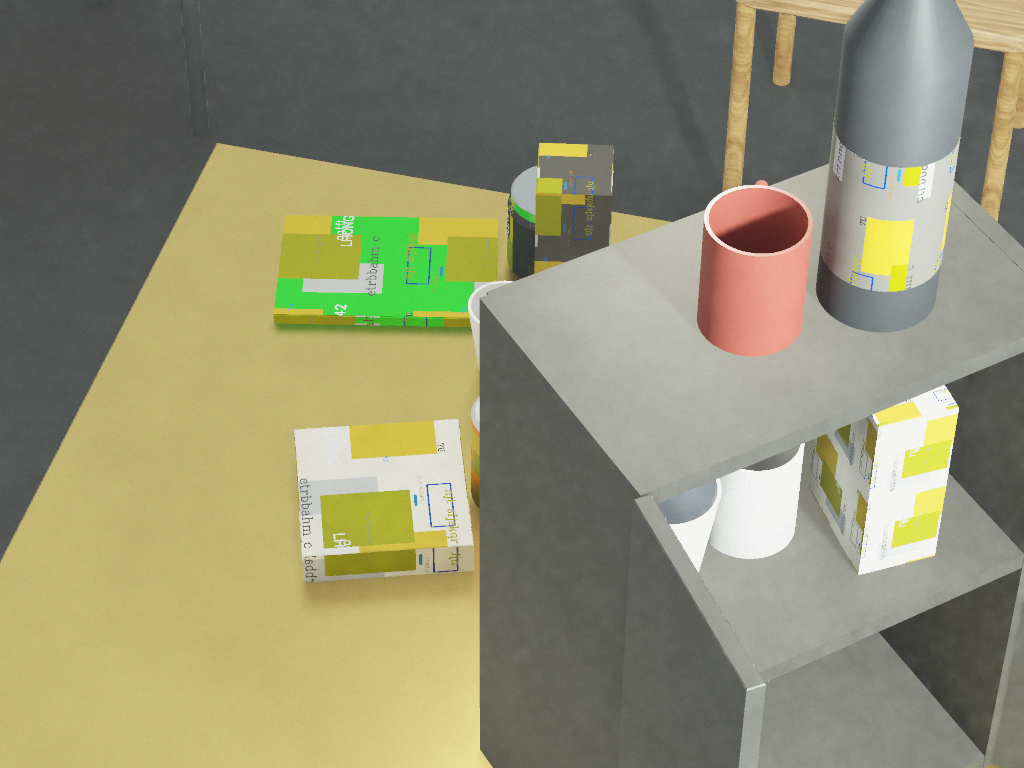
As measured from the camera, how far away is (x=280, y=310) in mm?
2845

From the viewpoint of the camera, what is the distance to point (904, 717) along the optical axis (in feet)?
8.131

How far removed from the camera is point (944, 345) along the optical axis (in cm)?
207.1

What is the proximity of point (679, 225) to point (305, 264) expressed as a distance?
0.804 m

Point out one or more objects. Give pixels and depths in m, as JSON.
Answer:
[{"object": "mug", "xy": [754, 269], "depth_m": 2.002}]

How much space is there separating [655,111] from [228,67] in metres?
0.690

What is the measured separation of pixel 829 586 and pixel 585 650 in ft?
0.704

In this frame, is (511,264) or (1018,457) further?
(511,264)

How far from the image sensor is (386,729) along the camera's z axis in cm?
248.5

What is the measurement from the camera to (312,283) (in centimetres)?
287.3

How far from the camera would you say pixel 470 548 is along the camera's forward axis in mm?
2594

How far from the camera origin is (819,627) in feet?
7.266

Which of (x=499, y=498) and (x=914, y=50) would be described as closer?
(x=914, y=50)

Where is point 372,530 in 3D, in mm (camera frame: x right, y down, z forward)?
(-126, 132, 2602)

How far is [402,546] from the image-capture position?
8.493 feet

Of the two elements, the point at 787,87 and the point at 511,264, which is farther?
the point at 787,87

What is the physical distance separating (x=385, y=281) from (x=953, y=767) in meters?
0.789

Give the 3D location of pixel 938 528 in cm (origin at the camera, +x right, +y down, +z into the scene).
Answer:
(33.2, 11.3, 224.5)
